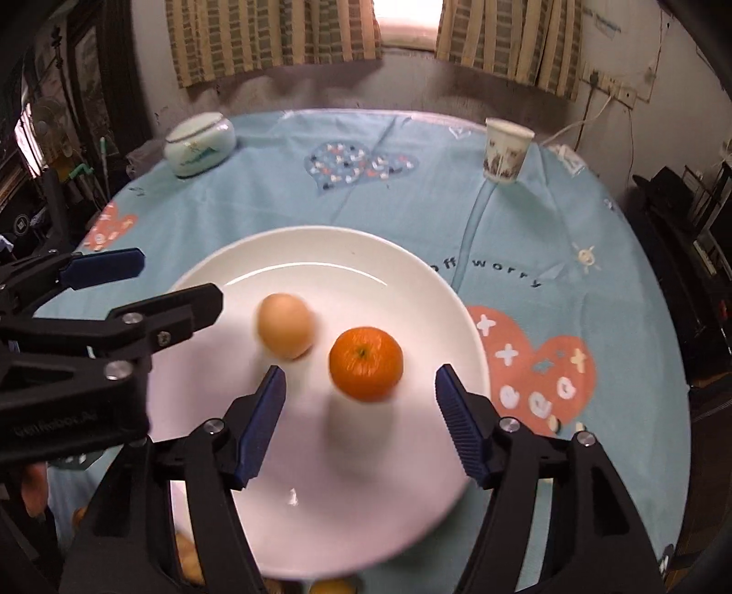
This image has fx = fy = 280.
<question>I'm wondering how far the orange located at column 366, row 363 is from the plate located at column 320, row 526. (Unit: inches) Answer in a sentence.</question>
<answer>It comes to 4.3 inches.</answer>
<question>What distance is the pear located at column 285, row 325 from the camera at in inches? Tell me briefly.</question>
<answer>Around 7.2 inches.</answer>
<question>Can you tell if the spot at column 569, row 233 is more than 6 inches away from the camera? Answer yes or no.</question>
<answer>yes</answer>
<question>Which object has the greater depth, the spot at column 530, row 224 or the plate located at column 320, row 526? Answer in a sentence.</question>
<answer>The spot at column 530, row 224 is the more distant one.</answer>
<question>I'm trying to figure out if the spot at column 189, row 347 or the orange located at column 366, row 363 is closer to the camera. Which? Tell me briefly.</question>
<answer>Should be the orange located at column 366, row 363.</answer>
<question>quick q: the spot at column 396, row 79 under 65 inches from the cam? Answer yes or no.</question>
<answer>yes</answer>
